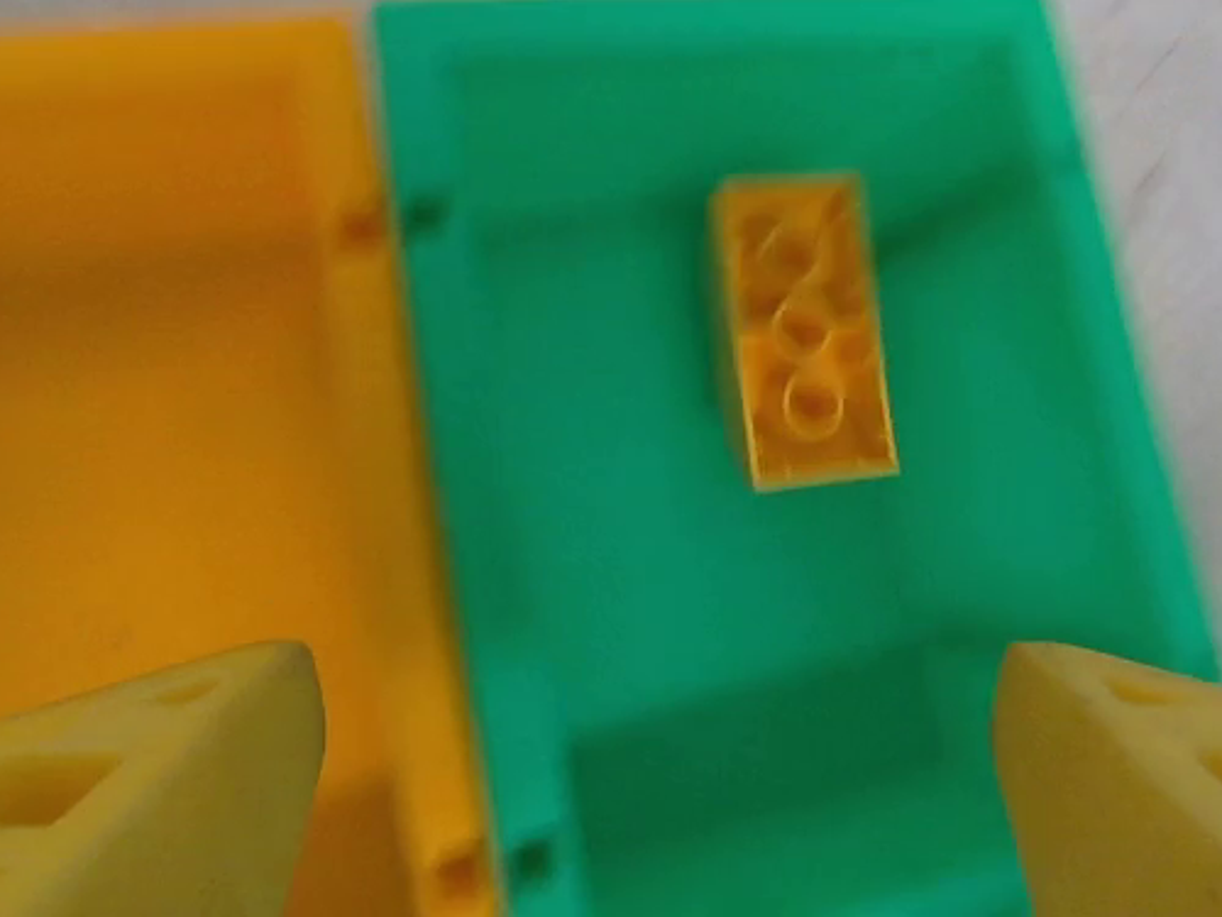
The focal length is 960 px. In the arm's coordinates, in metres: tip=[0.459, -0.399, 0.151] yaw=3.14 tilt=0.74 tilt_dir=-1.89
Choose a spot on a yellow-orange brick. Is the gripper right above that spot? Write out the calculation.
Yellow-orange brick: at (805, 331)
Where the gripper would land: (577, 659)
Gap right in the picture ≈ 0.059 m
Gap up in the picture ≈ 0.061 m
Picture right, in the arm's axes = (cos(yaw), sin(yaw)) = (cos(3.14), sin(3.14)) = (-1.000, 0.002)
Picture up, in the arm's axes = (-sin(yaw), cos(yaw)) = (-0.002, -1.000)
Move = gap right × picture right + gap up × picture up = 0.059 × (-1.000, 0.002) + 0.061 × (-0.002, -1.000) = (-0.059, -0.061) m
Goal = tip + move = (0.459, -0.399) + (-0.059, -0.061) = (0.400, -0.460) m
Length of the move = √((-0.059)² + (-0.061)²) = 0.085 m
Lined up (within 0.02 m)? 0.085 ≥ 0.02, so no
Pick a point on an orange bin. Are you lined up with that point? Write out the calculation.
Orange bin: at (128, 309)
Where the gripper would land: (577, 659)
Gap right in the picture ≈ -0.079 m
Gap up in the picture ≈ 0.064 m
Picture right, in the arm's axes = (cos(yaw), sin(yaw)) = (cos(3.14), sin(3.14)) = (-1.000, 0.002)
Picture up, in the arm's axes = (-sin(yaw), cos(yaw)) = (-0.002, -1.000)
Move = gap right × picture right + gap up × picture up = -0.079 × (-1.000, 0.002) + 0.064 × (-0.002, -1.000) = (0.079, -0.064) m
Goal = tip + move = (0.459, -0.399) + (0.079, -0.064) = (0.538, -0.463) m
Length of the move = √(0.079² + (-0.064)²) = 0.102 m
Lined up (within 0.02 m)? 0.102 ≥ 0.02, so no
